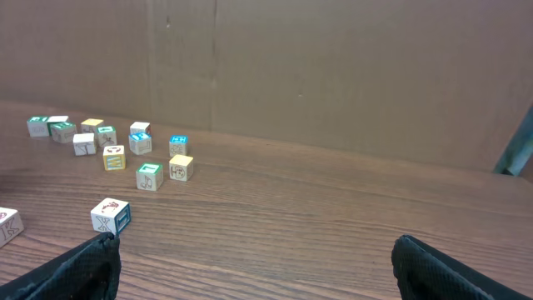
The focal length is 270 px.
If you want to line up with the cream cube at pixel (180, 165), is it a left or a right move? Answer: left
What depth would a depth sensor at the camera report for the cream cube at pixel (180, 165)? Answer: 43.2 centimetres
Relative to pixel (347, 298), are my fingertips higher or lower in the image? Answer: higher
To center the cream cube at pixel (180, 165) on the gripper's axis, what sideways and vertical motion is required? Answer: left: 13.6 centimetres, down: 13.2 centimetres
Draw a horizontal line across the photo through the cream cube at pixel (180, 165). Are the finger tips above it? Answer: no
